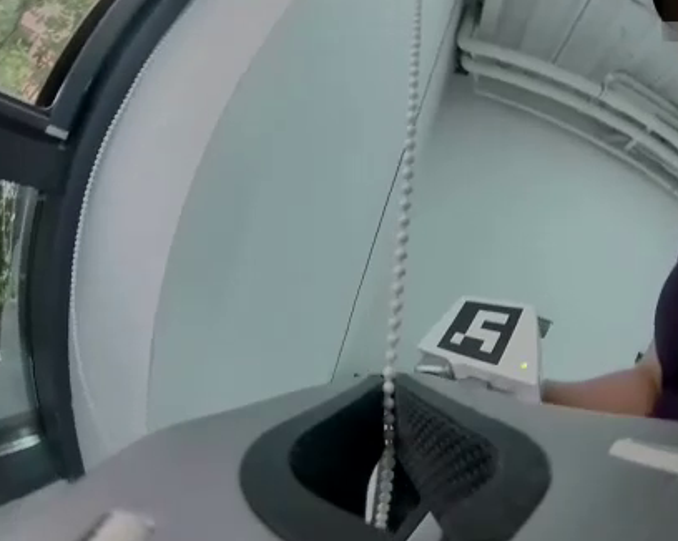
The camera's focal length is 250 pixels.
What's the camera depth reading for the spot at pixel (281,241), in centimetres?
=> 36.4 cm
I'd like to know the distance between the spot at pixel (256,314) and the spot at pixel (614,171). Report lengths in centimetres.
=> 249.3 cm
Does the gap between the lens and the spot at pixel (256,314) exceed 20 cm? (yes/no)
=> Yes
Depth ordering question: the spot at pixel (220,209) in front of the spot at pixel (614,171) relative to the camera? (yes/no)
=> Yes
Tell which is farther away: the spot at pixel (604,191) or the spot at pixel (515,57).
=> The spot at pixel (604,191)
